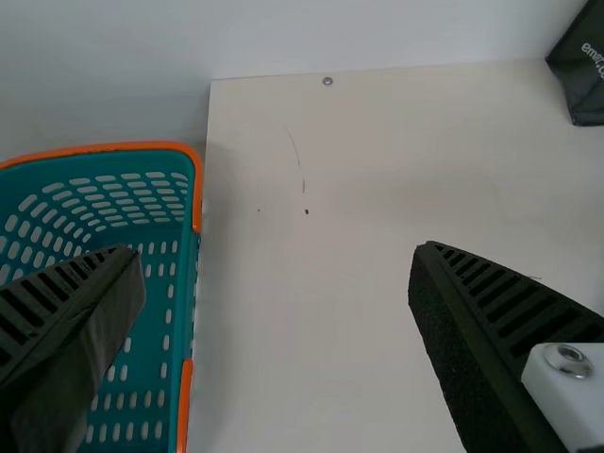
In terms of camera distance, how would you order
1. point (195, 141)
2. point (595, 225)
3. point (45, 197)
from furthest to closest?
point (195, 141)
point (45, 197)
point (595, 225)

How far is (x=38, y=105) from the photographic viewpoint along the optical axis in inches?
21.96

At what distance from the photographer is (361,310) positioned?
392 mm

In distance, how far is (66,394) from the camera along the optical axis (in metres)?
0.074

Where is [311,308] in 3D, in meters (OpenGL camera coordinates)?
(0.011, -0.094, -0.396)

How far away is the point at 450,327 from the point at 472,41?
0.533 metres

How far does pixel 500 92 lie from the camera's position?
0.503 meters

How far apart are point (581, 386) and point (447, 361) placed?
32mm

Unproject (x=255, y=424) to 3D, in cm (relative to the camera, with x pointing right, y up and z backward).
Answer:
(-4.5, -19.7, -35.3)

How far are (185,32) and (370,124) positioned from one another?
0.265 m

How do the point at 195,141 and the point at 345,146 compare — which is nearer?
the point at 345,146

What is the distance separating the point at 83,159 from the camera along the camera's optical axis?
1.463 feet

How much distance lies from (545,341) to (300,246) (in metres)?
0.356

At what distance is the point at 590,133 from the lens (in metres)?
0.467

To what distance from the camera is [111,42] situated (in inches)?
18.61

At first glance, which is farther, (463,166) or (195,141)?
(195,141)

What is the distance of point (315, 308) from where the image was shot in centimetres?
39.6

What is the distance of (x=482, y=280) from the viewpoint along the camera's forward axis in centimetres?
9.2

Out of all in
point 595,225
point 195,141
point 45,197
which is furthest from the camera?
point 195,141

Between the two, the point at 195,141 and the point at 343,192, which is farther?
the point at 195,141

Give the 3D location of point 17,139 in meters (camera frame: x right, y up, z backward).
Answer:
(-0.461, 0.132, -0.590)

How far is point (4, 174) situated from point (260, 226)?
1.005 ft

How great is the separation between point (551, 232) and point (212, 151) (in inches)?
16.66
